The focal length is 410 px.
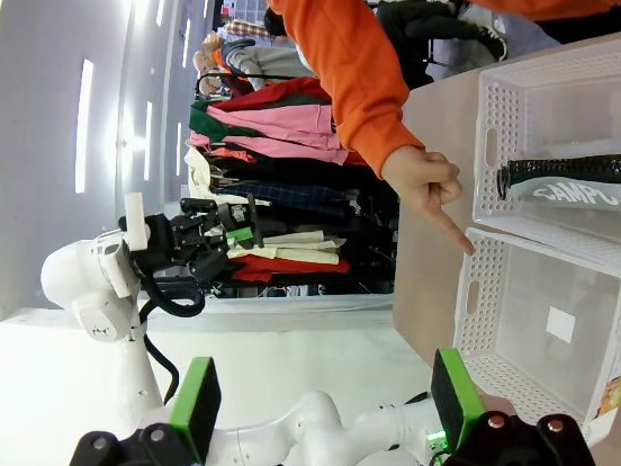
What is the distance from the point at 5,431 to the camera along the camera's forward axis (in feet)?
5.461

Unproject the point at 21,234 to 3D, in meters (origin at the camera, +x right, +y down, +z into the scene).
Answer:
(-1.740, -0.003, 2.034)

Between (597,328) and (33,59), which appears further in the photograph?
(33,59)

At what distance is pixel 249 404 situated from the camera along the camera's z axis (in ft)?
6.050

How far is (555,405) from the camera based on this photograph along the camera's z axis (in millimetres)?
418

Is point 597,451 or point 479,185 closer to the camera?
point 597,451

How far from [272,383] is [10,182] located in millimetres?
1845

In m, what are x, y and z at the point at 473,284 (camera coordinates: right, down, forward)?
(0.238, 0.074, 0.563)

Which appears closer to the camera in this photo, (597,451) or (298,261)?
(597,451)

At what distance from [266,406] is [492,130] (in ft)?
5.632

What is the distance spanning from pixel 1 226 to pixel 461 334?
2299 millimetres

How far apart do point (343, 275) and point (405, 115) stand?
1404 mm

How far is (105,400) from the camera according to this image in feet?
5.682

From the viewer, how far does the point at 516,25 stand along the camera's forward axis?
153.6 cm

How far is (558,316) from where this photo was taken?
1.467 feet

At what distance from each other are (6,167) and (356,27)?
2.233 metres

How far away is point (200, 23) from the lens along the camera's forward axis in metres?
5.745

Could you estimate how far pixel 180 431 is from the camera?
0.096 meters

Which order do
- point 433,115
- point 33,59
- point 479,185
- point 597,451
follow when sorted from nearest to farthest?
point 597,451 → point 479,185 → point 433,115 → point 33,59

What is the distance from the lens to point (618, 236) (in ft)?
1.157

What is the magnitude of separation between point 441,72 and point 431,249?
1.811 meters

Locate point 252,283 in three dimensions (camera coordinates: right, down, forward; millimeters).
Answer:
(-309, 265, 2149)

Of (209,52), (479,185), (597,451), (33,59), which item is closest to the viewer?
(597,451)
